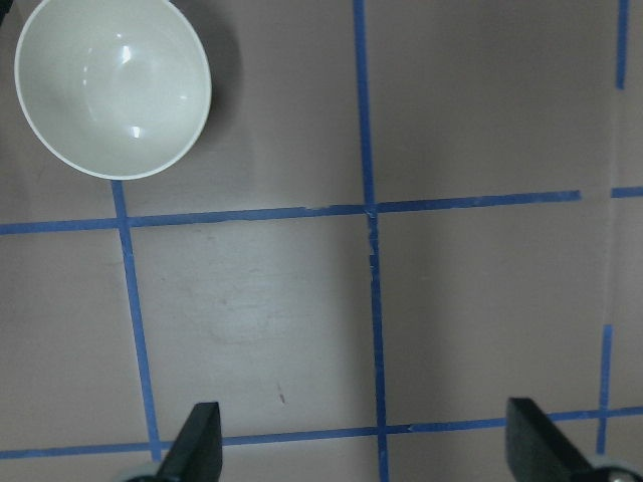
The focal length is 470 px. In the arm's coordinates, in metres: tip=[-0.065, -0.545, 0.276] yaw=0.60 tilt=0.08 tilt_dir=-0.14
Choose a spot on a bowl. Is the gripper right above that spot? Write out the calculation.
Bowl: at (113, 72)
Spot straight below the gripper: (320, 250)
Gap right in the image ~ -0.182 m
Gap up in the image ~ 0.169 m
Image right, in the arm's axes = (cos(yaw), sin(yaw)) = (cos(0.60), sin(0.60)) = (0.825, 0.565)
Image up, in the arm's axes = (-sin(yaw), cos(yaw)) = (-0.565, 0.825)
Move = gap right * image right + gap up * image up = -0.182 * (0.825, 0.565) + 0.169 * (-0.565, 0.825) = (-0.246, 0.037) m
Goal = tip + move = (-0.065, -0.545) + (-0.246, 0.037) = (-0.311, -0.508) m
Length of the move = sqrt((-0.246)**2 + 0.037**2) = 0.249 m
Lined up (within 0.02 m)? 0.249 >= 0.02, so no
